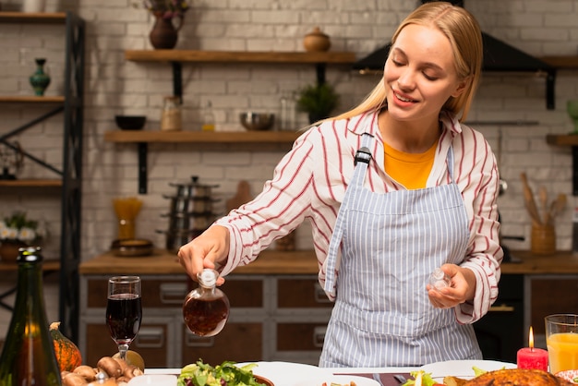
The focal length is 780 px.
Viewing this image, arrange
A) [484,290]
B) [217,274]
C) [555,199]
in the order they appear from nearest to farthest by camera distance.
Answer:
1. [217,274]
2. [484,290]
3. [555,199]

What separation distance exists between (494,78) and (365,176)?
112 inches

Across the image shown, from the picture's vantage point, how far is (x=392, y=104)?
6.25 feet

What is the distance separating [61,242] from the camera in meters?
4.21

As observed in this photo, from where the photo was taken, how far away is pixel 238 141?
4398mm

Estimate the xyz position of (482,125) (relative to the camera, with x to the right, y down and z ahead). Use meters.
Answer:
(1.14, -0.40, 4.60)

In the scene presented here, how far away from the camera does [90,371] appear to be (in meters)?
1.42

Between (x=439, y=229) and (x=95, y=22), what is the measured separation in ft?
10.3

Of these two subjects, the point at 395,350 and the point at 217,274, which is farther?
the point at 395,350

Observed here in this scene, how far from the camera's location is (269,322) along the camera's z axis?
3953 mm

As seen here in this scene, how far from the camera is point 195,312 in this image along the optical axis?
4.88 feet

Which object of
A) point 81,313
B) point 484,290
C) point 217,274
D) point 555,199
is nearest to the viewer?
point 217,274

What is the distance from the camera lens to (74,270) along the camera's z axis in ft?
14.5

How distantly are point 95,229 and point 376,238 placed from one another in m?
2.91

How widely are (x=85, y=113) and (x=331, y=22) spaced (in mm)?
1533

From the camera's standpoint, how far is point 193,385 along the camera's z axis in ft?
4.28

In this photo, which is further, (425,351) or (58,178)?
(58,178)

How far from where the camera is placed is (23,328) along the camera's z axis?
3.92 ft

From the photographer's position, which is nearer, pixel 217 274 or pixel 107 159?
pixel 217 274

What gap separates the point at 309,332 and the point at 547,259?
1379 millimetres

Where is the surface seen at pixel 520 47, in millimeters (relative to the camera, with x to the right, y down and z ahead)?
(1363, -857, 4602)

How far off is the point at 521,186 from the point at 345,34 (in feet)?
4.51

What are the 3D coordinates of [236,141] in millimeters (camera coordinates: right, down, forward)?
(-294, -289, 4398)
